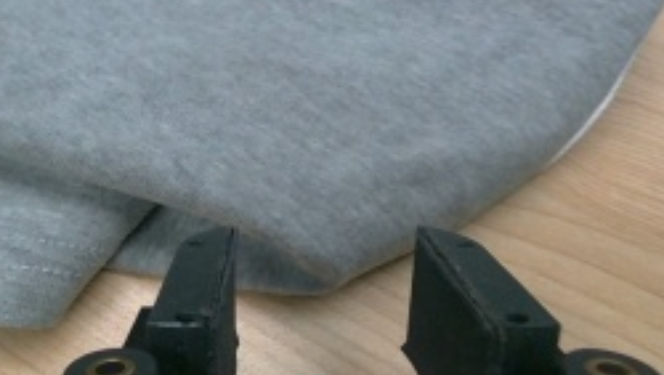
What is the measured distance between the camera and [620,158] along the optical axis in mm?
181

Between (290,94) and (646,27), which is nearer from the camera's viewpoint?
(290,94)

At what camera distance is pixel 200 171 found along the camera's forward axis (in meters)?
0.122

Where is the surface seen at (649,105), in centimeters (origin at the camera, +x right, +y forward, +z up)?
(10.0, 19.5, 2.5)

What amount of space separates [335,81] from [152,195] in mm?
56

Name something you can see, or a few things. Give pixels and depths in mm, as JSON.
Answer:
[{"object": "cloth hem", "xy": [298, 269], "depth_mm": 131}]

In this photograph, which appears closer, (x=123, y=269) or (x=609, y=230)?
(x=123, y=269)

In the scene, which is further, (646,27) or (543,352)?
(646,27)

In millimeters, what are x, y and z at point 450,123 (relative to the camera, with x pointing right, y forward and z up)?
(29, 149, 16)

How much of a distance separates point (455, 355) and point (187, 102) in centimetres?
8.4

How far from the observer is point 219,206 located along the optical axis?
0.119 metres

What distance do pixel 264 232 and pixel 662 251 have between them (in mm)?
114

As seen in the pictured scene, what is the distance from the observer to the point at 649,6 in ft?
0.570

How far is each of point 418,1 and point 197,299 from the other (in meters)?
0.126

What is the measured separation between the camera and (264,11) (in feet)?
0.542

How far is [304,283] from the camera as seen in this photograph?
5.22 inches

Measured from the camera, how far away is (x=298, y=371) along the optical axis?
0.426 ft

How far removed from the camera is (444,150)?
0.145 m
